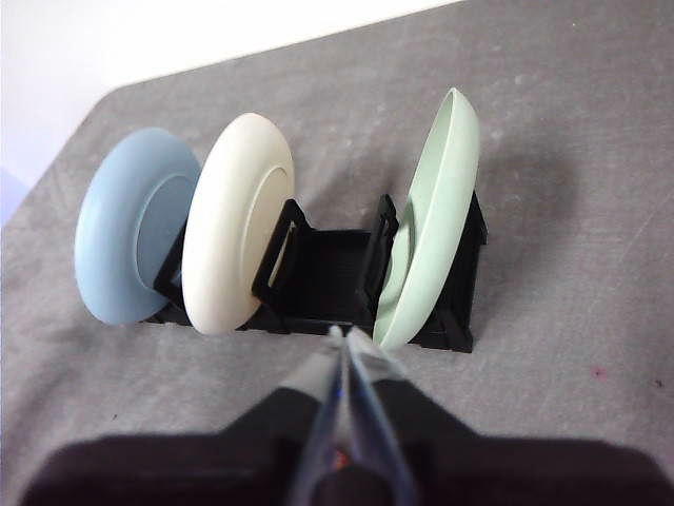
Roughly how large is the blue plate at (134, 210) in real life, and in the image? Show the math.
Physical span: about 18.6 cm
Edge pixels: (107, 323), (155, 128)
Span in pixels = sqrt((155 - 107)^2 + (323 - 128)^2) = 201 px
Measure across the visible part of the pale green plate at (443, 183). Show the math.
Physical span: about 16.2 cm
Edge pixels: (392, 348), (469, 104)
Span in pixels = sqrt((469 - 392)^2 + (348 - 104)^2) = 256 px
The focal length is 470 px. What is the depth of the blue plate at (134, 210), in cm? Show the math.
Depth = focal length * physical span / span in pixels = 470 * 18.6 / 201 = 43.5 cm
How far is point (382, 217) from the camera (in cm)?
41.2
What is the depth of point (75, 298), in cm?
63.4
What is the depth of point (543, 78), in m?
0.519
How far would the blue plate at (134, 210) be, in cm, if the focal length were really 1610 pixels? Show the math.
Depth = focal length * physical span / span in pixels = 1610 * 18.6 / 201 = 149.0 cm
